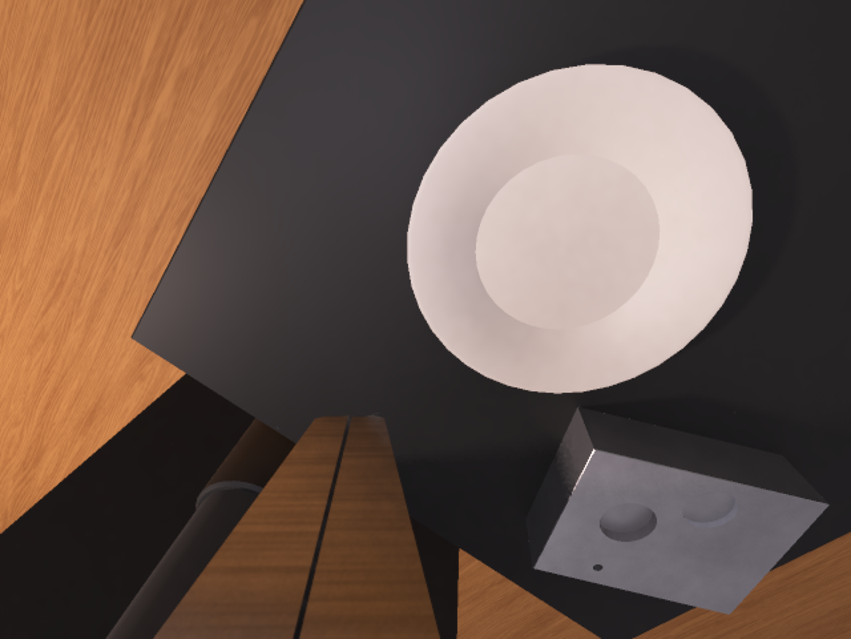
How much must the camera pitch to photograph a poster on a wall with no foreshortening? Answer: 65°
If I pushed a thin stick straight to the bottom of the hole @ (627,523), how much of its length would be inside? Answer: 0.007 meters
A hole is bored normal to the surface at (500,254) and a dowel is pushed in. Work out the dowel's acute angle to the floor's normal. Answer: 0°
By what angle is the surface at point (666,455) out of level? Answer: 90°
